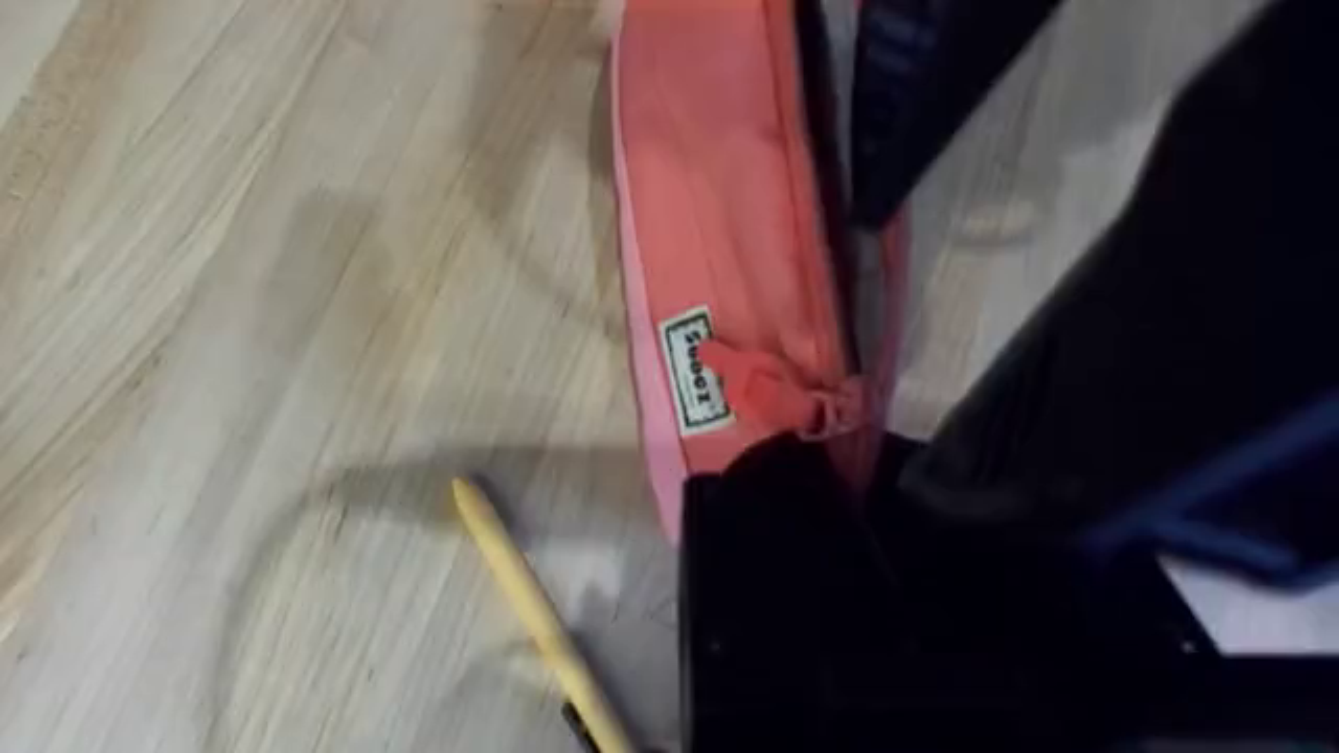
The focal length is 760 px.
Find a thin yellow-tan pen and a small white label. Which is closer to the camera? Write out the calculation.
Thin yellow-tan pen: pixel (505, 557), depth ≈ 25.3 cm
Small white label: pixel (685, 331), depth ≈ 21.5 cm
Depths: 21.5 < 25.3
Closer to the camera: small white label
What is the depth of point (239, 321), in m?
0.271
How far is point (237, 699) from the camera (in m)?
0.245
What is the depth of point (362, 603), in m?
0.254
